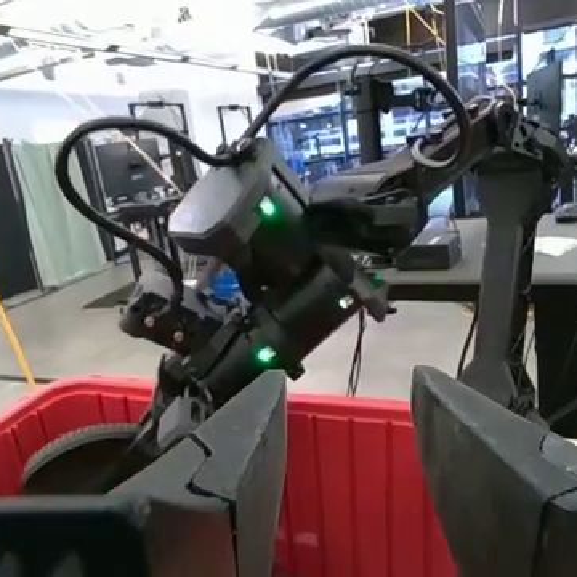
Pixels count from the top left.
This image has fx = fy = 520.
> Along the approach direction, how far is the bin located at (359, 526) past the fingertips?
The bin located at (359, 526) is 26.6 centimetres ahead.
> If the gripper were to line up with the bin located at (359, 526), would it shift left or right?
The answer is right.
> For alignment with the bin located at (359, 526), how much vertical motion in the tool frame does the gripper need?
That's 29.7 centimetres down, gripper frame.
